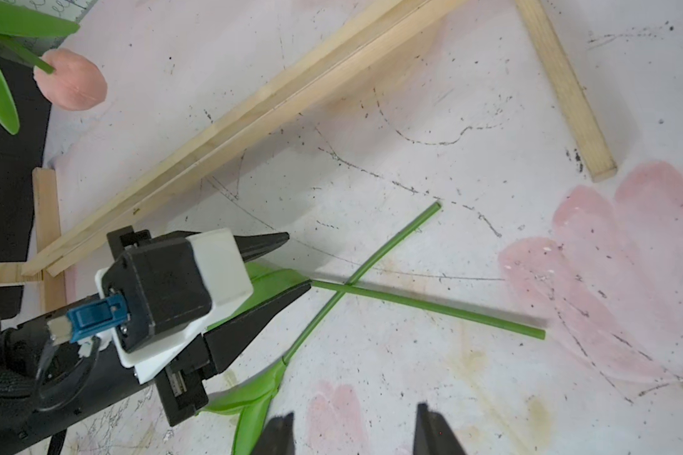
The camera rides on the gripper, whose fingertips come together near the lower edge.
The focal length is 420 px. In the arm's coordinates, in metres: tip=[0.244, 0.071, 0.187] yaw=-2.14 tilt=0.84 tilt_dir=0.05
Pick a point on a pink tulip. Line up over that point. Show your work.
Pink tulip: pixel (632, 282)
Spot straight below the gripper: (518, 345)
Offset right in the picture ~ 0.057 m
Offset up in the picture ~ 0.034 m
Picture right, in the arm's axes = (cos(yaw), sin(yaw)) = (cos(-2.14), sin(-2.14)) = (-0.539, -0.842)
Picture up, in the arm's axes = (-sin(yaw), cos(yaw)) = (0.842, -0.539)
Move = offset right * picture right + offset up * picture up = 0.057 * (-0.539, -0.842) + 0.034 * (0.842, -0.539) = (-0.002, -0.066) m
Target = tip + move = (0.244, 0.071) + (-0.002, -0.066) = (0.242, 0.005) m
Distance to move = sqrt((-0.002)**2 + (-0.066)**2) = 0.066 m
Already lined up (within 0.02 m)? 0.066 >= 0.02, so no
